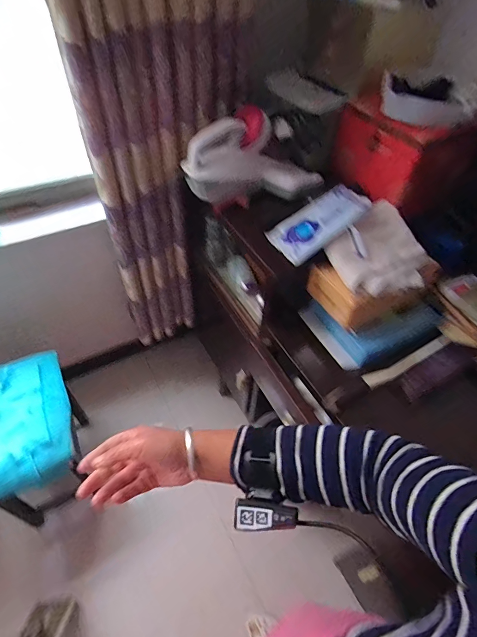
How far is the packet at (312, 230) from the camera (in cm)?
80.9
